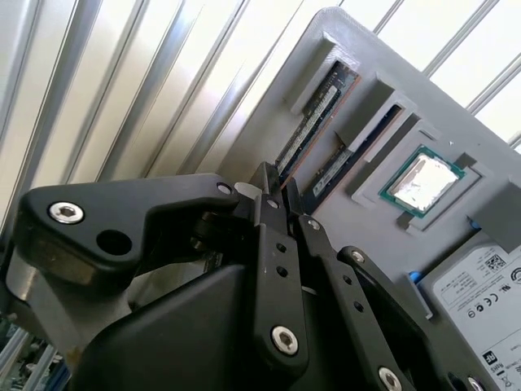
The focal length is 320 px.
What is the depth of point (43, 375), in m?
0.272
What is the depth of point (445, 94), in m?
0.174
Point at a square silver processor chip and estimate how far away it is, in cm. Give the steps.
Position in the image: (429, 177)
Opposite edges: (404, 204), (443, 161)
Apparent size = sqrt((443 - 404)^2 + (204 - 161)^2) = 58 px
Physical size: about 3.2 cm
Distance from the camera = focal length * physical size / apparent size = 320 * 3.2 / 58 = 17.7 cm
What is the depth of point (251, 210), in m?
0.118
